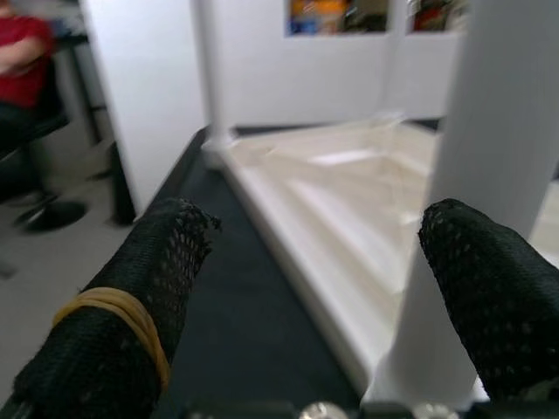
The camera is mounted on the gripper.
When you look at this photo, can you tell me which of the two, the point at [177, 318] or the point at [317, 351], is positioned farther away from the camera that took it? Reply in plain English.
Of the point at [177, 318] and the point at [317, 351], the more remote from the camera is the point at [317, 351].
How far does the camera sit from the point at [484, 351]? Reply in plain English.
In camera coordinates, the point at [484, 351] has a depth of 7.0 cm.
Range to the point at [525, 345]? Reply in plain English.
From the viewpoint of this photo, the point at [525, 345] is 6.2 cm away.
what is distance of the point at [347, 313] to the camera
Reply in plain English.
In this image, the depth of the point at [347, 313] is roughly 25.1 cm.
Looking at this photo, what's the depth of the point at [168, 340]? Reply in plain English.
From the viewpoint of this photo, the point at [168, 340] is 6.5 cm away.
